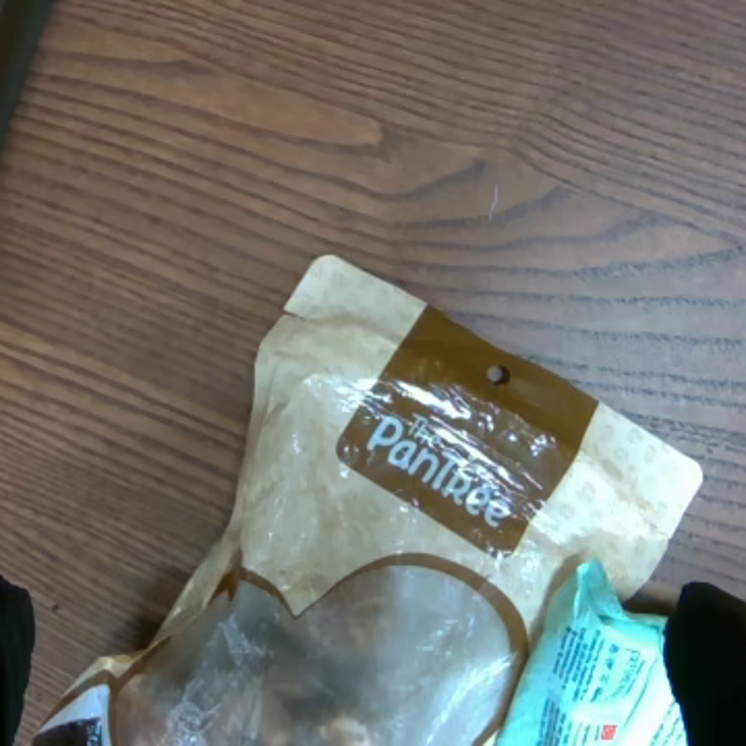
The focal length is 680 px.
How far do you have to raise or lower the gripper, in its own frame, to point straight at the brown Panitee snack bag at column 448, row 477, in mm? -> down: 57
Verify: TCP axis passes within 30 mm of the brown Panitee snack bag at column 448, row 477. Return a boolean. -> False
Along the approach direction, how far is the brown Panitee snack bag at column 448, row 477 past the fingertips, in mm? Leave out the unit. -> 116
